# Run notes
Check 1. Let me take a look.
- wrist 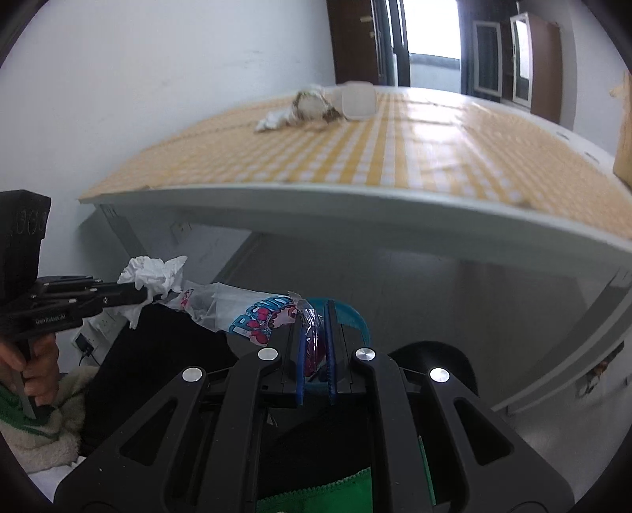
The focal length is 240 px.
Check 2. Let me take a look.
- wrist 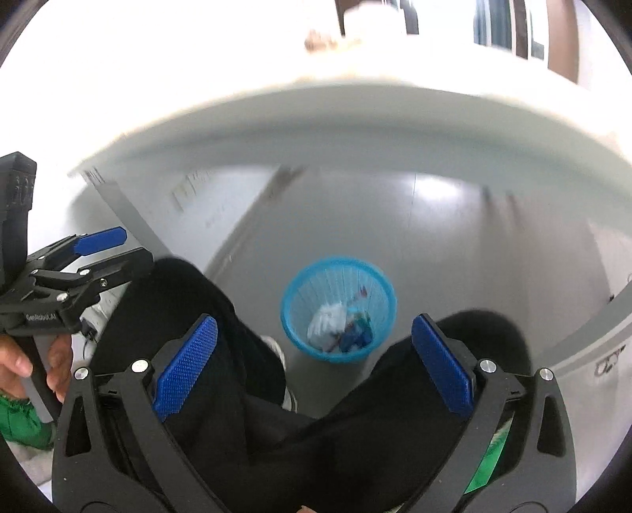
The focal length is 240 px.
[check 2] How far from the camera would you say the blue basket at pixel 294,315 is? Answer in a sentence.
The blue basket at pixel 294,315 sits 62.7 cm from the camera.

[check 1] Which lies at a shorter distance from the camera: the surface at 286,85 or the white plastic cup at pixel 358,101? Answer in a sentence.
For the surface at 286,85 versus the white plastic cup at pixel 358,101, closer to the camera is the white plastic cup at pixel 358,101.

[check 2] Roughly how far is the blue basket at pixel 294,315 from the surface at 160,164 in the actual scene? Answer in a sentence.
Measured point to point, the blue basket at pixel 294,315 and the surface at 160,164 are 51.9 cm apart.

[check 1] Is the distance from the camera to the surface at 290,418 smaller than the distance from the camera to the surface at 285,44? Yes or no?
Yes.

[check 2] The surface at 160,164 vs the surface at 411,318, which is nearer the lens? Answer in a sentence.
For the surface at 160,164 versus the surface at 411,318, closer to the camera is the surface at 160,164.

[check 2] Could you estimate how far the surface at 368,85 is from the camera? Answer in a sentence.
The surface at 368,85 appears at a camera distance of 8.7 cm.

